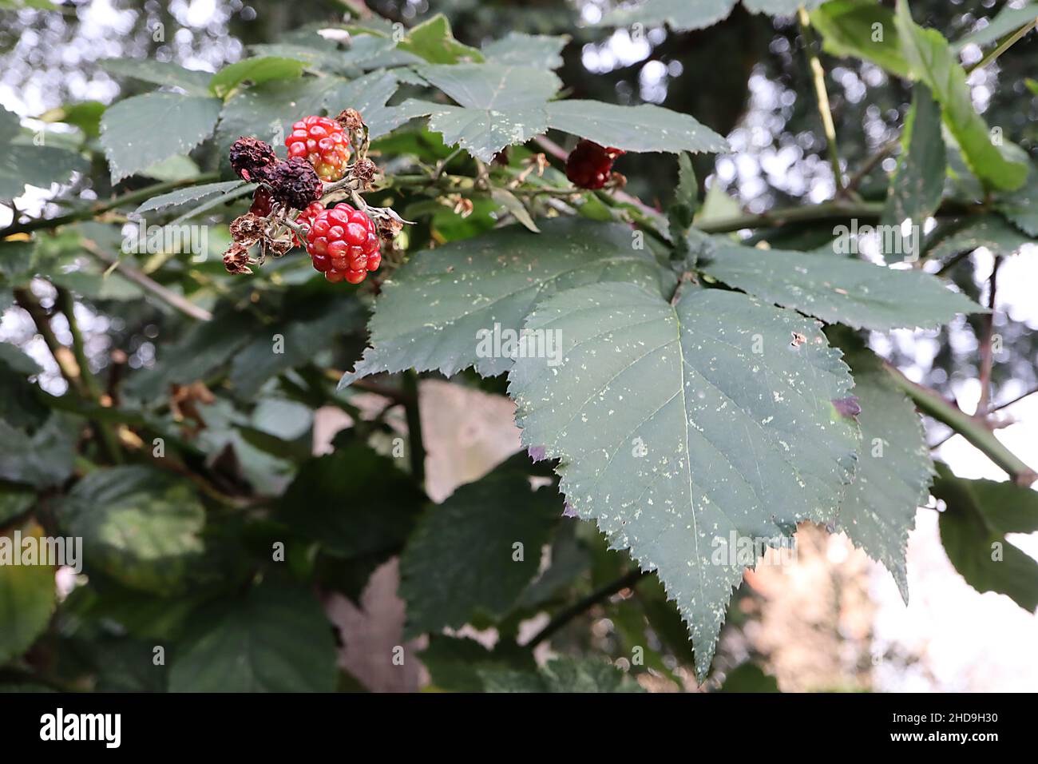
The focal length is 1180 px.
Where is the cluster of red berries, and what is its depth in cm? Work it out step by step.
Pixel: (304, 190)
Endpoints: (286, 138), (362, 280)
Size in pixels = sqrt((362 - 286)^2 + (280 - 138)^2) = 161 px
Real size ≈ 3.3 cm
Distance from the camera = focal length * real size / size in pixels = 1180 * 3.3 / 161 = 24.2 cm
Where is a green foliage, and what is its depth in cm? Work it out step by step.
Pixel: (689, 429)
Endpoints: (543, 301), (795, 523)
Size in pixels = sqrt((795 - 543)^2 + (523 - 301)^2) = 336 px
Real size ≈ 6.6 cm
Distance from the camera = focal length * real size / size in pixels = 1180 * 6.6 / 336 = 23.2 cm
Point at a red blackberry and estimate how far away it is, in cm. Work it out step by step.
Pixel: (343, 244)
Endpoints: (322, 210), (363, 279)
Size in pixels = sqrt((363 - 322)^2 + (279 - 210)^2) = 80 px
Real size ≈ 1.6 cm
Distance from the camera = focal length * real size / size in pixels = 1180 * 1.6 / 80 = 23.6 cm
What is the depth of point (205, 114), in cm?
29.6
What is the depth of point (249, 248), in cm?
23.7
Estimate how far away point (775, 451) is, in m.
0.23
